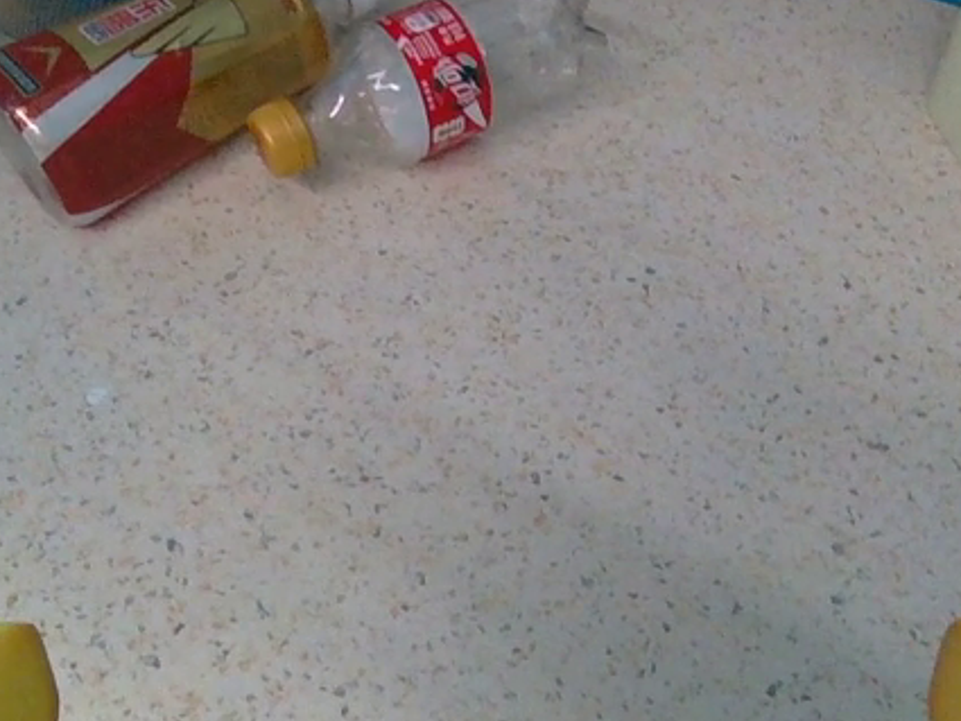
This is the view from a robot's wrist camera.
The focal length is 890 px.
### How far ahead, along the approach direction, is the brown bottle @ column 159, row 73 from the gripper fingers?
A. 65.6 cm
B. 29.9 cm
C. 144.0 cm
B

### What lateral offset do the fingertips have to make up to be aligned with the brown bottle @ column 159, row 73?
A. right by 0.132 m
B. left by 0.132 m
B

